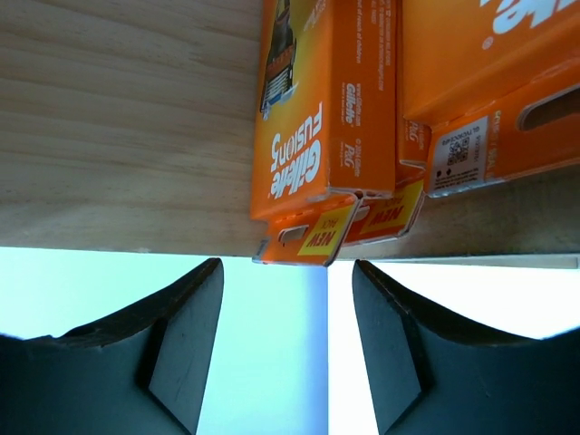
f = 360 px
[request] Is the separation between the spot at x=576, y=301 and the camera under 600 mm?
[reply] yes
[request] i need the depth for the spot at x=445, y=77
[reply] 99 mm
[request] distance camera the spot at x=53, y=85
[reply] 176 mm
